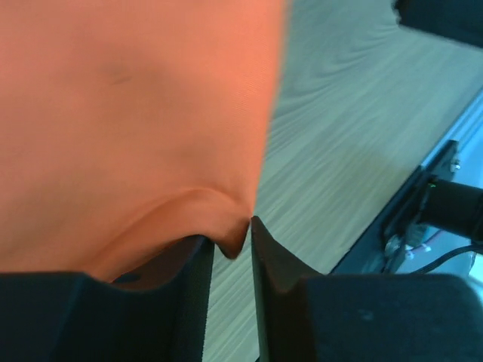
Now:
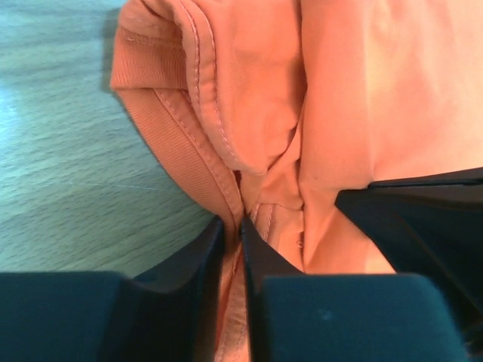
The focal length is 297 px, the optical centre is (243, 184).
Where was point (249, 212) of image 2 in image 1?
moved
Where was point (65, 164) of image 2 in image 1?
out of view
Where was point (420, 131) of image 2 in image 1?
out of view
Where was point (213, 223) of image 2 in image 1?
on the gripper
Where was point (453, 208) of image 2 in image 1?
moved
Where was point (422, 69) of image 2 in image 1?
out of view
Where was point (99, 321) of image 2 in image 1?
on the gripper
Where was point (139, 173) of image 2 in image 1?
out of view
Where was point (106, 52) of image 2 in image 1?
out of view
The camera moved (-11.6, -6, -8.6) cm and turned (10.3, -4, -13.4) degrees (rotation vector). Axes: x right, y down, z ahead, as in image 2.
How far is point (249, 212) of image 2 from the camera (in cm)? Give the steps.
Match in image 1: it moved, so can't triangulate
Depth by eye: about 14.6 cm
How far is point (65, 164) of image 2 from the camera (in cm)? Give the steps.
Match in image 1: out of view, so can't triangulate
Depth by eye: about 11.0 cm
